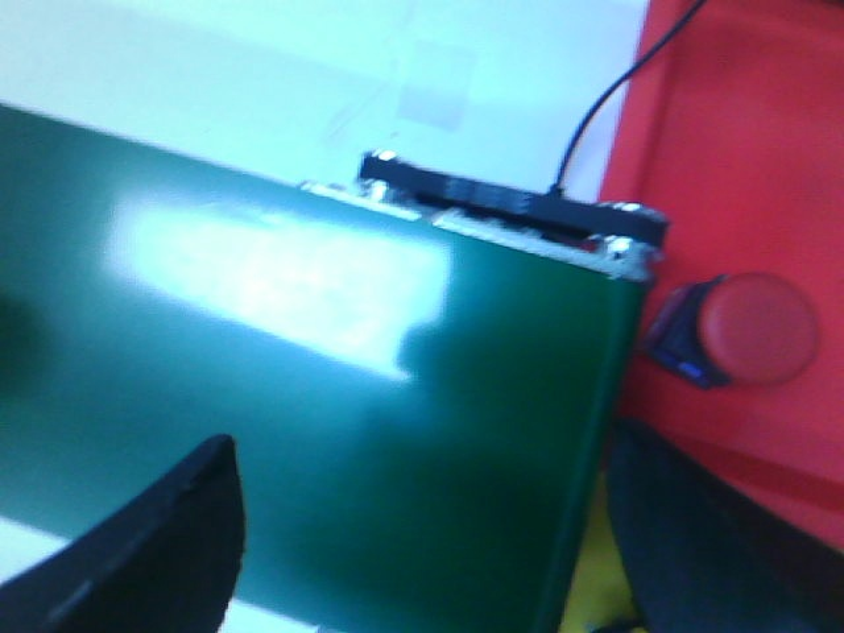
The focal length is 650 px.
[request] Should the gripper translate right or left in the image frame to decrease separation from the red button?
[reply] right
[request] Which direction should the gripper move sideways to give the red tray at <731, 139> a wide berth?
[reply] left
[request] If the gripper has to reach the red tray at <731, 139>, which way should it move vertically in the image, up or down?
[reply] up
